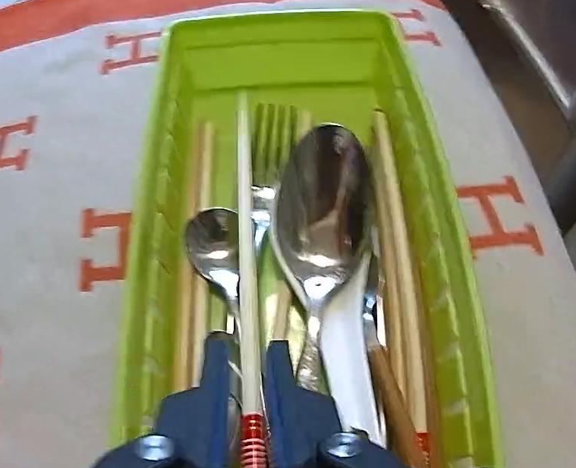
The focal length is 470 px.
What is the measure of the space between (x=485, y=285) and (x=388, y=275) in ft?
0.153

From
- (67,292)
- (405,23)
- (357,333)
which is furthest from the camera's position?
(405,23)

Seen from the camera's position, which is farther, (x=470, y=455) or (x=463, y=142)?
(x=463, y=142)

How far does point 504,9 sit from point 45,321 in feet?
2.563

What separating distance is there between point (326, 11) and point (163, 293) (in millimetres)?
161

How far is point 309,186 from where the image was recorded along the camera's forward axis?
0.586 feet

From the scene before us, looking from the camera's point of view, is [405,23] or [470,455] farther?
[405,23]

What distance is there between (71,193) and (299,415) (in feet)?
0.606

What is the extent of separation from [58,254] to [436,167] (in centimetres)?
17.5

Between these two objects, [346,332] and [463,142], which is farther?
[463,142]

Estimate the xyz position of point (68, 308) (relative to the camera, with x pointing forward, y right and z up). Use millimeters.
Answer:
(191, -98, -33)

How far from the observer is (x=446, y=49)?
27.4cm

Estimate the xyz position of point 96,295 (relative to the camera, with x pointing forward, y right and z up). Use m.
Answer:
(0.195, -0.085, -0.028)

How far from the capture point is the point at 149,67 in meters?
0.269

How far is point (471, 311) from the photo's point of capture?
14.3 centimetres

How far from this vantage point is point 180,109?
0.734 ft

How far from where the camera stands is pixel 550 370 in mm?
174

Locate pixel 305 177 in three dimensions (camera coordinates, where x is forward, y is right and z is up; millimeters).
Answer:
(180, 7, 22)

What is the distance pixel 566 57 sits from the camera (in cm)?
53.3

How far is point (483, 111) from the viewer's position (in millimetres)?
246

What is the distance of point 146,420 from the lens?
13.9cm

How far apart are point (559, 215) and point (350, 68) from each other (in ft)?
2.054

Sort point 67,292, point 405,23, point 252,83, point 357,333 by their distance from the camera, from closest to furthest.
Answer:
point 357,333
point 67,292
point 252,83
point 405,23
